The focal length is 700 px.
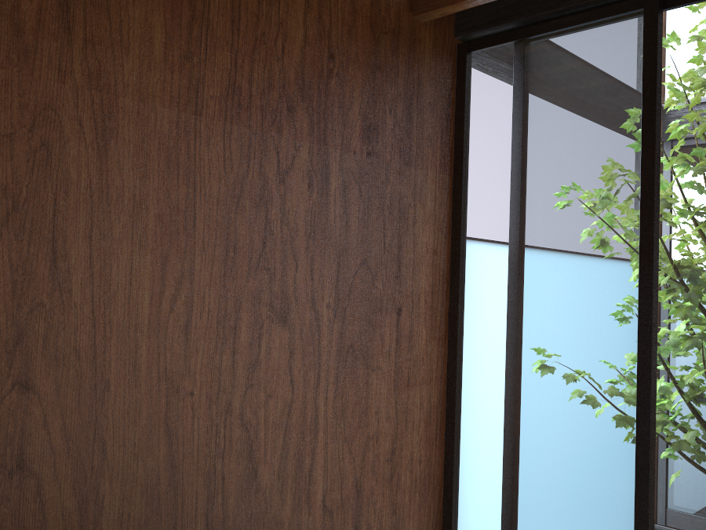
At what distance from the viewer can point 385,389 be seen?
2.37m

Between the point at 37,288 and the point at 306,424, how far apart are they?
0.90 m

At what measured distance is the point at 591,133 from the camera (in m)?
2.27

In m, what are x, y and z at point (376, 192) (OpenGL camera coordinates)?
(0.08, 0.24, -2.34)

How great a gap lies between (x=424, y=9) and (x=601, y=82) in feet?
2.17

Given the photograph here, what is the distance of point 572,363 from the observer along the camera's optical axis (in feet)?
7.48

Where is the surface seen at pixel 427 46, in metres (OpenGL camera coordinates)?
(0.27, 0.80, -2.54)

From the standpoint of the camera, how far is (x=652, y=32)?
2128 mm

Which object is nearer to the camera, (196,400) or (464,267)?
(196,400)

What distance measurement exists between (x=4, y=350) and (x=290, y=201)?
88 centimetres

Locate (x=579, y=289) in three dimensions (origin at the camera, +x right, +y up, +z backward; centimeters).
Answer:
(75, -8, -228)

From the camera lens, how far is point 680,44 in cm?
213

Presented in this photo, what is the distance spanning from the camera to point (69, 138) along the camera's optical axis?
5.27 feet

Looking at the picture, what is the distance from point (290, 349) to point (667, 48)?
59.2 inches

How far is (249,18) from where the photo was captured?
6.44 feet

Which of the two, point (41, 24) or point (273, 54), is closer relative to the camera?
point (41, 24)

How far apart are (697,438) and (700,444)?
16mm

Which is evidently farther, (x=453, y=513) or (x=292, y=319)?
(x=453, y=513)

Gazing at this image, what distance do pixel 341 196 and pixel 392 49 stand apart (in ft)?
1.90

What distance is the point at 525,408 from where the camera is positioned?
2.39 m

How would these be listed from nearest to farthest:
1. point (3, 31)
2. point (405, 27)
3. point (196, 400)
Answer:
point (3, 31)
point (196, 400)
point (405, 27)

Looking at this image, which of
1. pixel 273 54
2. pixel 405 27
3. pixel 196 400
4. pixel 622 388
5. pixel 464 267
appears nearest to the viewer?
pixel 196 400

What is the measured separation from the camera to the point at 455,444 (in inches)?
102
